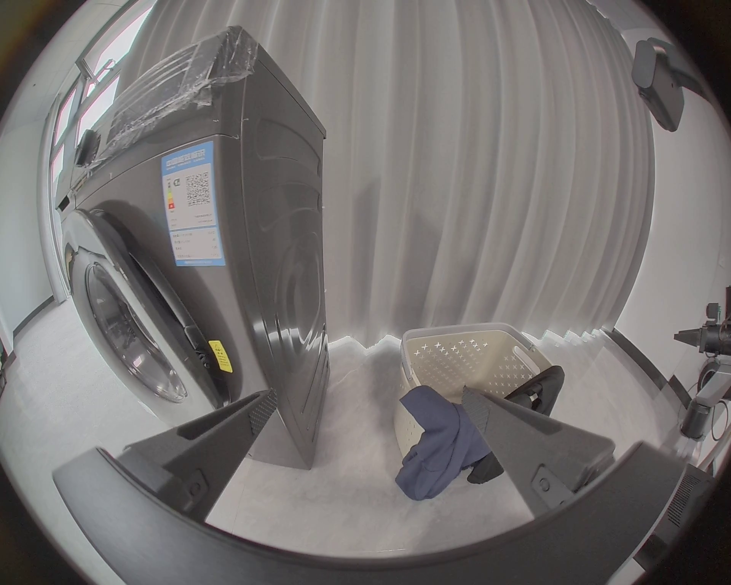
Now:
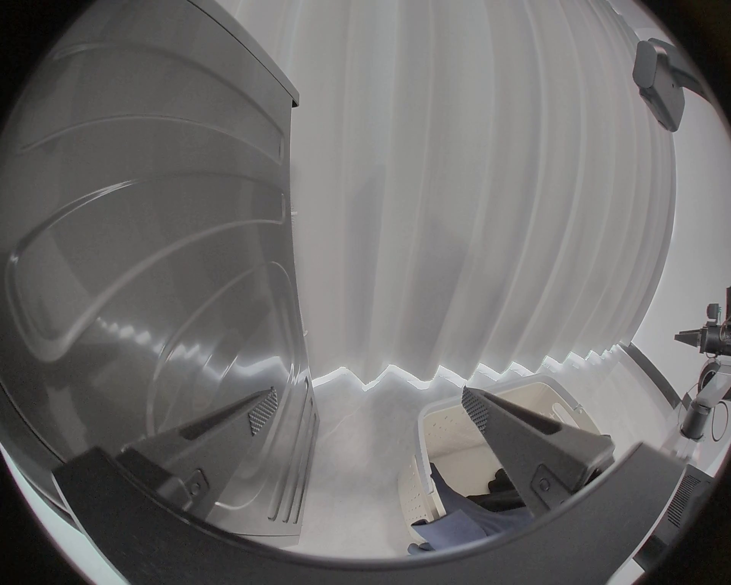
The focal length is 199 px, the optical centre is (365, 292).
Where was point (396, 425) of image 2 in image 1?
[392, 378]
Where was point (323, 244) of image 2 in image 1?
[336, 232]
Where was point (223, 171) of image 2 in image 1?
[304, 183]
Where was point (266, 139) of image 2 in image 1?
[315, 165]
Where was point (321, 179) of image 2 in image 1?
[337, 186]
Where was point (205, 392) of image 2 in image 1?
[292, 282]
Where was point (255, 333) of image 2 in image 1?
[307, 269]
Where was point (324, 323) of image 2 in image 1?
[335, 294]
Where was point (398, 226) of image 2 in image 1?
[391, 219]
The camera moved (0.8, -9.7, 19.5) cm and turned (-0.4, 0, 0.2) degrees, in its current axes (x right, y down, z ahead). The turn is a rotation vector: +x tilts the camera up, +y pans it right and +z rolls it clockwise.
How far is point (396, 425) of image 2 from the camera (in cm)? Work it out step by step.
Match in image 1: (392, 378)
Lens distortion: too large to triangulate
Depth ≈ 58.4 cm
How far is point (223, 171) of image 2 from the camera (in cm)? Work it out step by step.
Match in image 1: (304, 183)
Lens distortion: too large to triangulate
Depth ≈ 12.8 cm
